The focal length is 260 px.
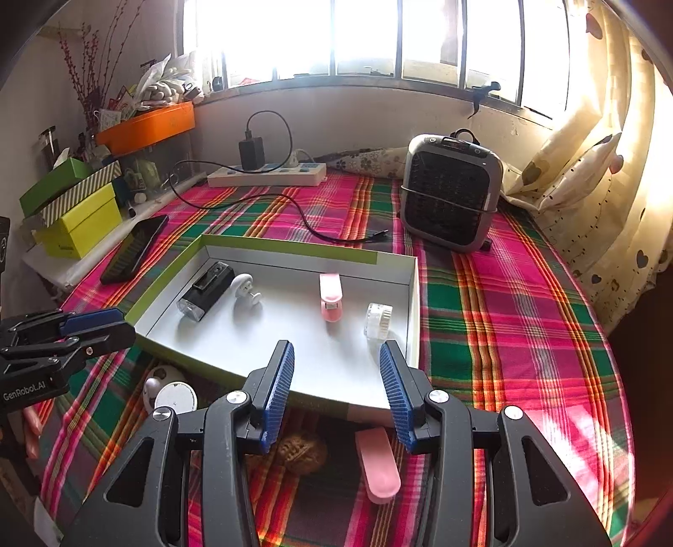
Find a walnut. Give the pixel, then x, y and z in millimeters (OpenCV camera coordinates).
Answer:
(301,454), at (-18, 96, 122)

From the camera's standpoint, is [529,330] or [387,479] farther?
[529,330]

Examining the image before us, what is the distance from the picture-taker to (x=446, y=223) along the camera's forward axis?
11.07 inches

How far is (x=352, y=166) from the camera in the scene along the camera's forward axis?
50.6cm

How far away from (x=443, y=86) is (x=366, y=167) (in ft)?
0.84

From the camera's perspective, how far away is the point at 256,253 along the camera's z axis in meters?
0.27

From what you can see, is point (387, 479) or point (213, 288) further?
point (213, 288)

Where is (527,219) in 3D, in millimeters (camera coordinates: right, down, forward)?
(383, -125, 399)

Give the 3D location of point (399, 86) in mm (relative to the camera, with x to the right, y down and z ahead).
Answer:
(135, -407, 413)

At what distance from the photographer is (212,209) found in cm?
40.6

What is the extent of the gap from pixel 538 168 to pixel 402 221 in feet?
1.09

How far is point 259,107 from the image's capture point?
0.49 metres

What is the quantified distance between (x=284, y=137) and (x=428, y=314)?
51.9 centimetres

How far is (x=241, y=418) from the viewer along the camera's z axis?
7.2cm

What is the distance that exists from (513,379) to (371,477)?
14.5cm

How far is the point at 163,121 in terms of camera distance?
39.9cm

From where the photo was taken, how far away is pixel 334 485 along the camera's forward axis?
0.406 feet

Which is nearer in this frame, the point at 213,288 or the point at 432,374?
the point at 432,374
